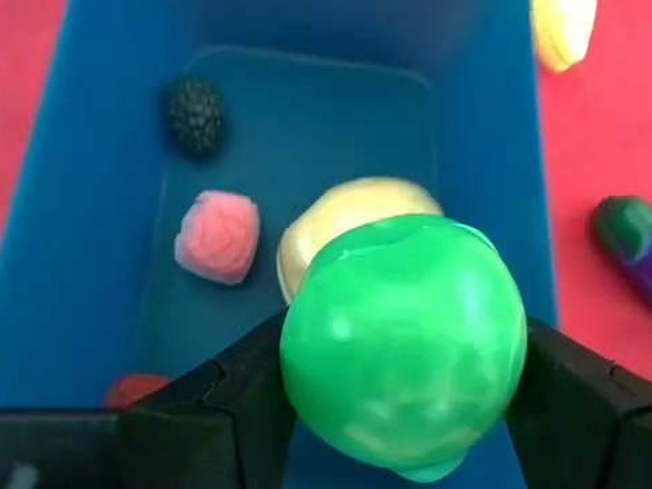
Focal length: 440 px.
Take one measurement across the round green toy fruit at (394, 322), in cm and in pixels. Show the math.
Physical size ≈ 4.9 cm
Edge pixels: (311, 430), (469, 226)
Size in the image = sqrt((469 - 311)^2 + (430 - 226)^2) = 258 px
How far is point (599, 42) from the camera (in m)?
0.22
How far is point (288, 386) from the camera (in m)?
0.08
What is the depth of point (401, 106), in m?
0.19
